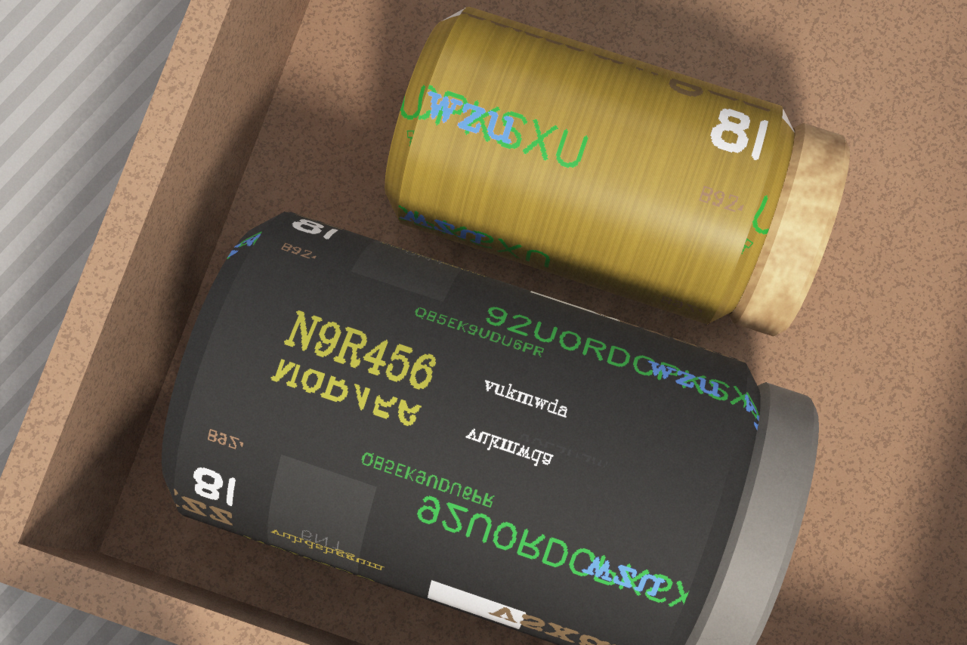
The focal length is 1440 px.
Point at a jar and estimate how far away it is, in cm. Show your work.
Position in the image: (486, 444)
Edge pixels: (185, 349), (793, 549)
Span in pixels = √((793 - 185)² + (549 - 349)²) = 640 px
True span ≈ 14.8 cm
Distance from the camera = focal length × true span / span in pixels = 1440 × 14.8 / 640 = 33.3 cm
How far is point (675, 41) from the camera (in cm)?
43.5
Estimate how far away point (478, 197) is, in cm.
37.3
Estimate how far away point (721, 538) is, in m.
0.33
